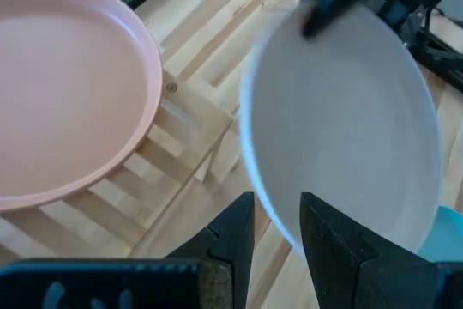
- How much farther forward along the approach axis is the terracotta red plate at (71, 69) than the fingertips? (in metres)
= 0.126
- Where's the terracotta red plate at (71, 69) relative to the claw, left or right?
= left
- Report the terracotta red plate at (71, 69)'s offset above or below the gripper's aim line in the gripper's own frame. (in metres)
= up: 0.046
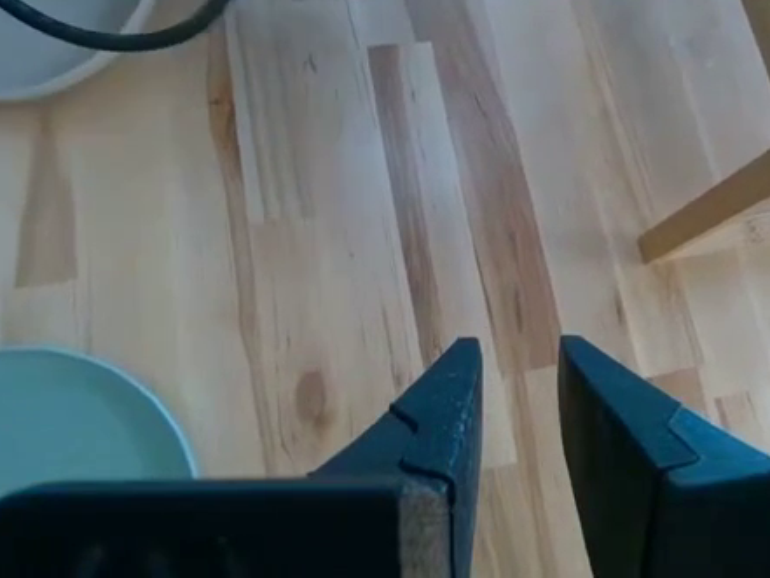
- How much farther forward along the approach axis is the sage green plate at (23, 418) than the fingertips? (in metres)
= 0.149
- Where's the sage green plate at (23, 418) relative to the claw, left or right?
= left
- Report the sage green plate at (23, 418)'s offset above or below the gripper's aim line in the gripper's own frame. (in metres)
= down: 0.122
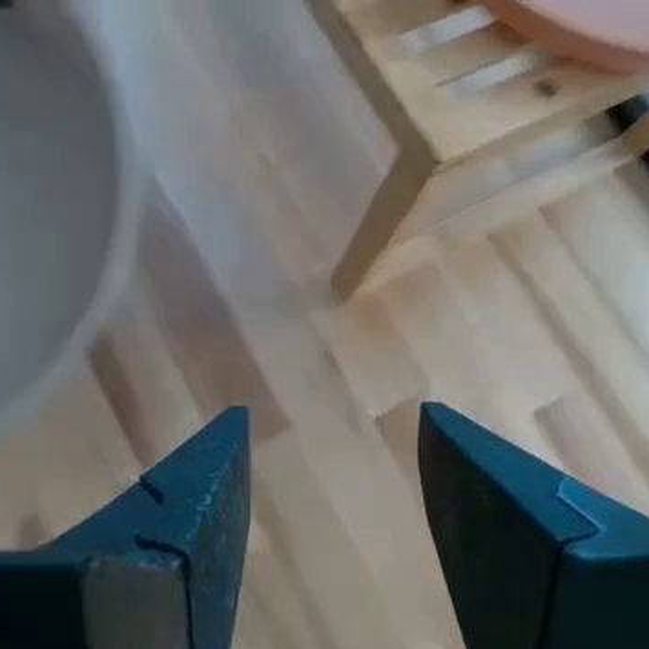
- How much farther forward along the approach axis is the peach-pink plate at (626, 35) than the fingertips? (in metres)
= 0.153
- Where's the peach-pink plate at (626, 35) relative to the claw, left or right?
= right
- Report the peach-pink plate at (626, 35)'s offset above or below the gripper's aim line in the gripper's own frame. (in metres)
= up: 0.082
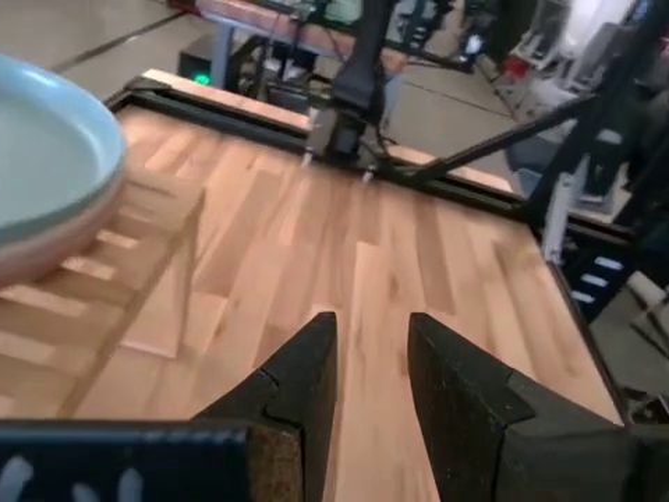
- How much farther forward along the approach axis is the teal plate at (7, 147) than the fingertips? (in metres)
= 0.162
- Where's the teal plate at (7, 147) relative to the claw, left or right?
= left
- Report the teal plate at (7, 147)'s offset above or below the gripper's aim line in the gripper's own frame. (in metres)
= up: 0.026
